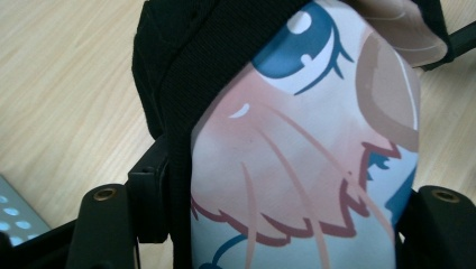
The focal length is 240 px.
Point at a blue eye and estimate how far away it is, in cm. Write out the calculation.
Position in the image: (307, 38)
Opposite edges: (281, 30), (326, 73)
Apparent span = sqrt((326 - 281)**2 + (73 - 30)**2) = 62 px
Real span ~ 1.3 cm
Depth = focal length * real span / apparent span = 240 * 1.3 / 62 = 5.0 cm
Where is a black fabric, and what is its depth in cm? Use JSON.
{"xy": [200, 37], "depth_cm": 5.5}
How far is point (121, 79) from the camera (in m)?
0.227
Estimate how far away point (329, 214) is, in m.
0.047
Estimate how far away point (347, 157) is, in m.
0.047
